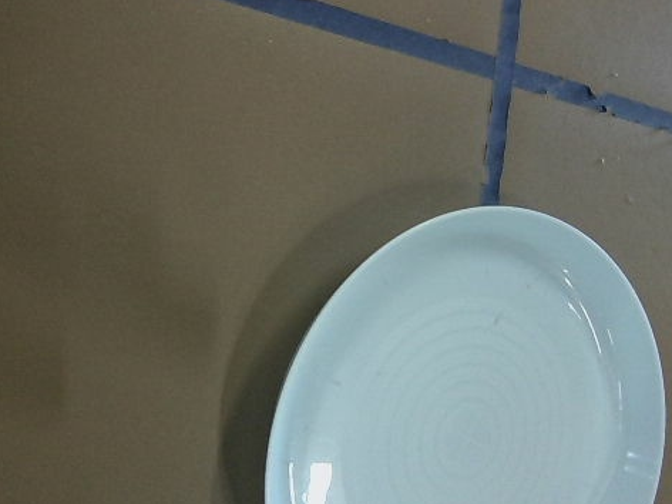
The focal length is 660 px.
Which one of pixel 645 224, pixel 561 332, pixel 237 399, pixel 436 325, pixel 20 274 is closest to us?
pixel 20 274

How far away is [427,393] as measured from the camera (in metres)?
0.260

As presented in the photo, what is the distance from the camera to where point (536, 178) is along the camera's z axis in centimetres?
28.5

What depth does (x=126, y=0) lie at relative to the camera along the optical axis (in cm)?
20.8

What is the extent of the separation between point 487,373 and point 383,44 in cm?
13.8

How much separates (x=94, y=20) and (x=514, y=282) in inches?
7.32

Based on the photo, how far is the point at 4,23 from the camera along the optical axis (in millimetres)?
193

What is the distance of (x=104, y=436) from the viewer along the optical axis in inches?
8.28

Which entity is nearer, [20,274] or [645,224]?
[20,274]

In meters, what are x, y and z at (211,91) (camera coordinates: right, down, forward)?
(-0.042, -0.054, 0.221)

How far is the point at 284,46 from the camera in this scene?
232mm

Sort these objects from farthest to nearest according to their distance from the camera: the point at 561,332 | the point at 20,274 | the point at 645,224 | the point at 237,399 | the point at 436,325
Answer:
the point at 645,224, the point at 561,332, the point at 436,325, the point at 237,399, the point at 20,274

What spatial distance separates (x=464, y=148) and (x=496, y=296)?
0.203 feet

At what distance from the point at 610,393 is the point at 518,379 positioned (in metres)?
0.054

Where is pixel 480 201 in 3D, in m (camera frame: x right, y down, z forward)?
(0.059, -0.021, 0.272)

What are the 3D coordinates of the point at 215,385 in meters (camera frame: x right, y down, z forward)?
(-0.041, 0.045, 0.226)

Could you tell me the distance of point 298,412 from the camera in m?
0.232

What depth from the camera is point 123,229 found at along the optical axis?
0.691 ft

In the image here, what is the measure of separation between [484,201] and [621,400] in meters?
0.116

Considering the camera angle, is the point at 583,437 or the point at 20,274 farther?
the point at 583,437

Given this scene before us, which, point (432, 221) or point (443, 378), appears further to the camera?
point (443, 378)

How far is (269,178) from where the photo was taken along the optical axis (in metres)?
0.231

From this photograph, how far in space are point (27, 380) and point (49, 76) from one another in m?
0.092
